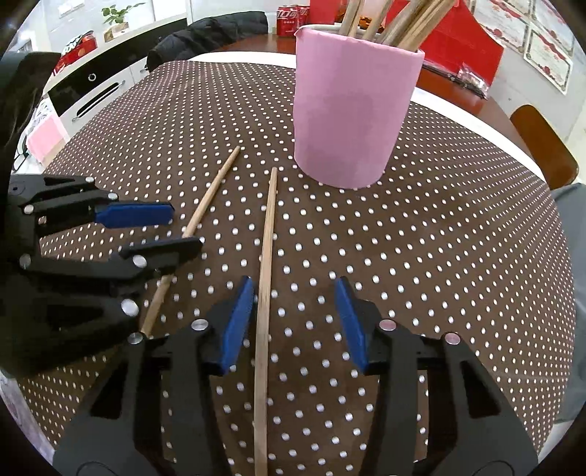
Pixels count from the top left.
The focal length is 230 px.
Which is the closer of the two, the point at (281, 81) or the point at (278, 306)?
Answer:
point at (278, 306)
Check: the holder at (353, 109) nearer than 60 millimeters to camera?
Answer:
nope
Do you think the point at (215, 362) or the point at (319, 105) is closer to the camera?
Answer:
point at (215, 362)
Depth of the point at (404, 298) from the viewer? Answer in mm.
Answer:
122
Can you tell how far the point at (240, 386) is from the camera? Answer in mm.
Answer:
95
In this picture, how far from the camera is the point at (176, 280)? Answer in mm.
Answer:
129
